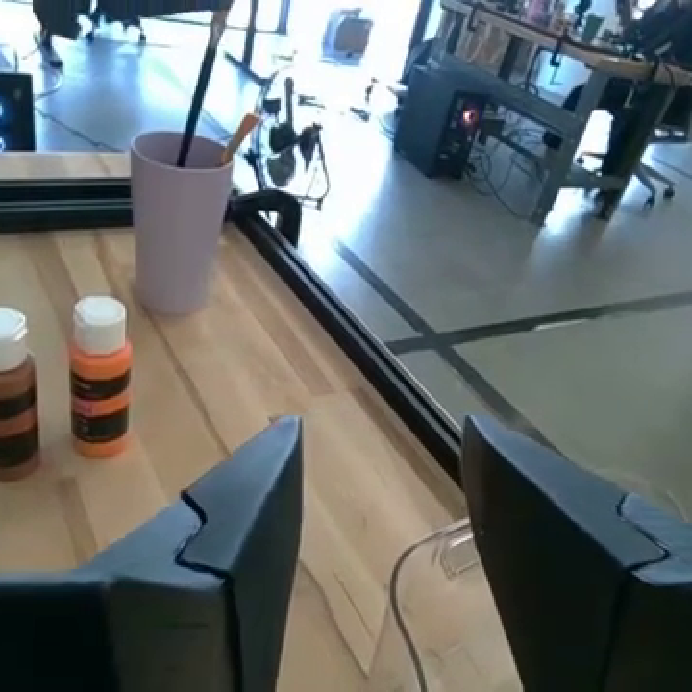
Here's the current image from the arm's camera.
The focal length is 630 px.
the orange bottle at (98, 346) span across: 3.1 cm
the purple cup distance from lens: 45.4 cm
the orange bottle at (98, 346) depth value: 33.8 cm
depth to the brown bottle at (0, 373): 31.5 cm
